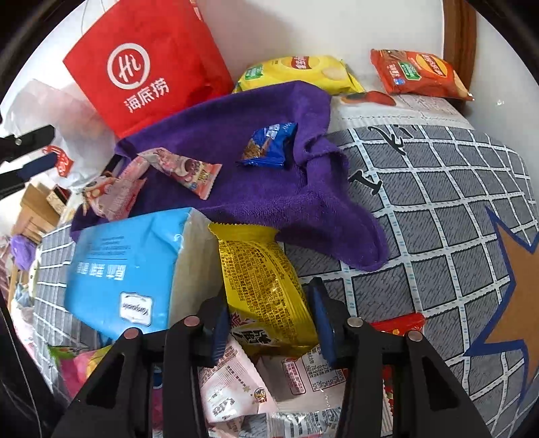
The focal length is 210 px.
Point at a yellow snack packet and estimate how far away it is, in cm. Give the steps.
Pixel: (263, 286)
Edge pixels: (226, 296), (298, 281)
Size in the image = √((298 - 226)² + (296 - 281)²) = 74 px
Physical size ≈ 3.6 cm
Depth = focal length · physical size / size in the image = 210 · 3.6 / 74 = 10.2 cm
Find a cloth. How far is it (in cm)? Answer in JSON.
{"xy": [235, 161], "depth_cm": 19.0}
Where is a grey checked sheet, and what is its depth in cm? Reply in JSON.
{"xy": [438, 219], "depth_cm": 12.2}
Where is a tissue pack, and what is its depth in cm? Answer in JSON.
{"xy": [128, 263], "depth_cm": 9.7}
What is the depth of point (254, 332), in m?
0.09
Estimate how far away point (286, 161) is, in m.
0.17
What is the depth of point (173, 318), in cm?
8.3
